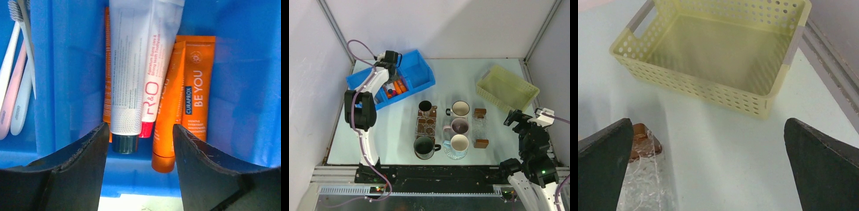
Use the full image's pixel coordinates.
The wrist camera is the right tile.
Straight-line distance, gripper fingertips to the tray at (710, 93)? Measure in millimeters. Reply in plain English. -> Something like 247 millimeters.
